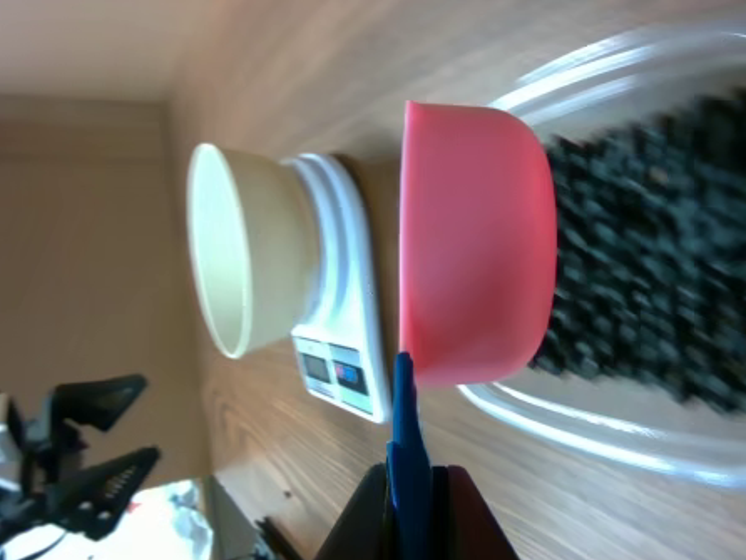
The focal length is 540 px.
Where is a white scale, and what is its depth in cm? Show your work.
Pixel: (338, 333)
Edges: (314, 154), (346, 410)
Span in the image = sqrt((346 - 314)^2 + (410 - 154)^2) = 258 px
Real span ≈ 21.6 cm
Distance = focal length * real span / span in the image = 540 * 21.6 / 258 = 45.2 cm
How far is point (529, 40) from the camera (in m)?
0.263
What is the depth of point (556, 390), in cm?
28.2
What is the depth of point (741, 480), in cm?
20.7
